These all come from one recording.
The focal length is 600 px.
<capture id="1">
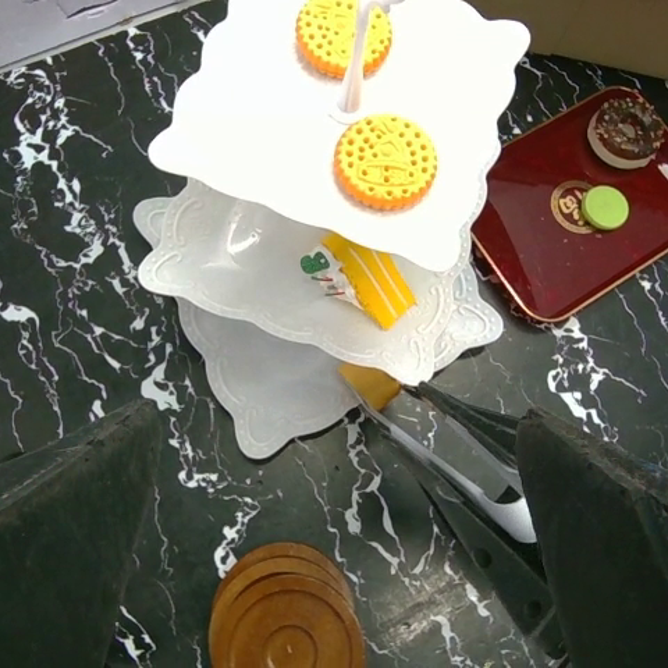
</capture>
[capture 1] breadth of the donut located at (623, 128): 0.069 m
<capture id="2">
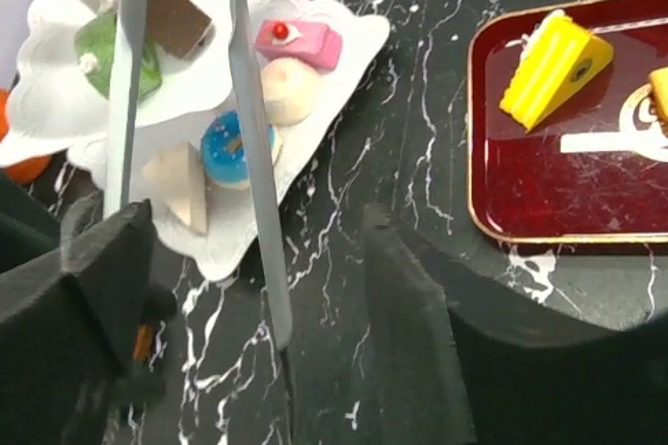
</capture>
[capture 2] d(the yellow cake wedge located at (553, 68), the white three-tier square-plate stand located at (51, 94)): 0.348 m
